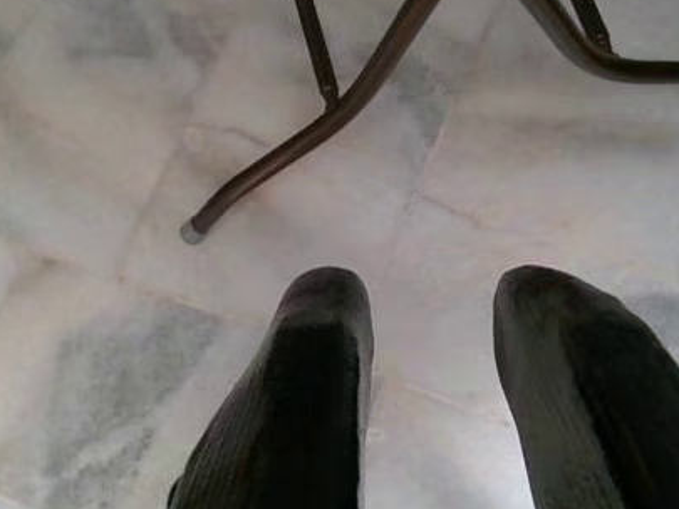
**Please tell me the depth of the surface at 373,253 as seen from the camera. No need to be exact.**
around 29 inches

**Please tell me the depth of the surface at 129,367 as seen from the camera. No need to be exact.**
around 29 inches

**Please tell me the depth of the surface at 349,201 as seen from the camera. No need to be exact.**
around 30 inches

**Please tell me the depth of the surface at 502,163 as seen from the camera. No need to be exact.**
around 29 inches

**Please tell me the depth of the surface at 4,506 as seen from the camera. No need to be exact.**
around 28 inches

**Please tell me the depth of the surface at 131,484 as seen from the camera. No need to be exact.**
around 28 inches

